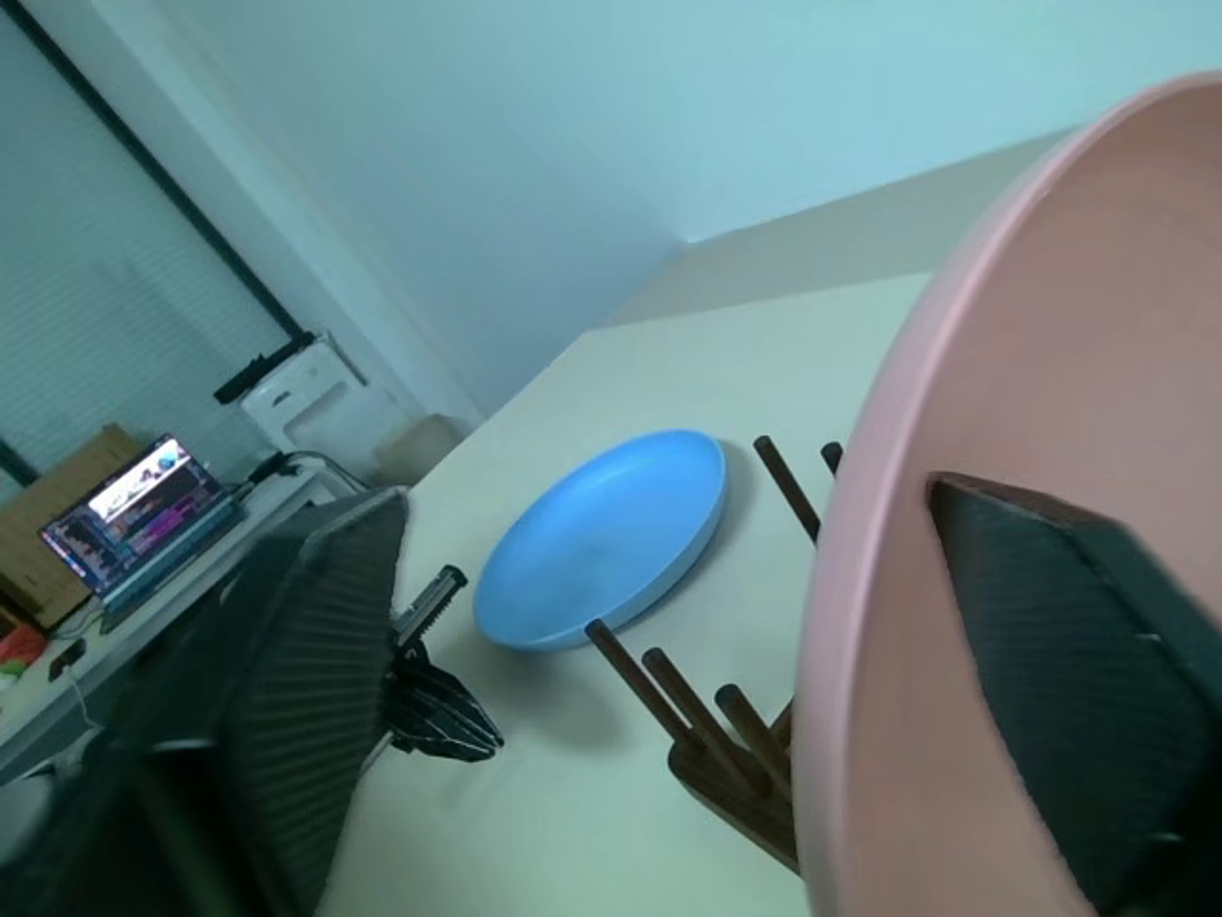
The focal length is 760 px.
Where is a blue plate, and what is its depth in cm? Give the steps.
Position in the image: (613, 535)
Opposite edges: (487, 635), (721, 453)
Size in pixels = sqrt((721 - 487)**2 + (635 - 453)**2) = 296 px
Real size ~ 18.6 cm
Distance = focal length * real size / size in pixels = 760 * 18.6 / 296 = 47.8 cm
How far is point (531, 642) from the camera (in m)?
0.430
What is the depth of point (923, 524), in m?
0.099
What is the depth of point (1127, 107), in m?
0.105
